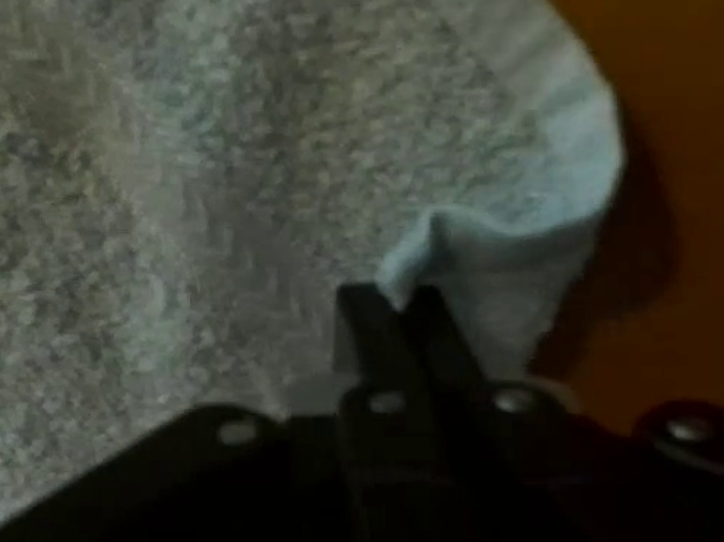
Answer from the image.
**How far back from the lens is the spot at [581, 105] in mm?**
178

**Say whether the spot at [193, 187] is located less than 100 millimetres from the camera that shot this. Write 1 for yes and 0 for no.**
0

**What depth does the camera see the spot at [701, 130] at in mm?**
182

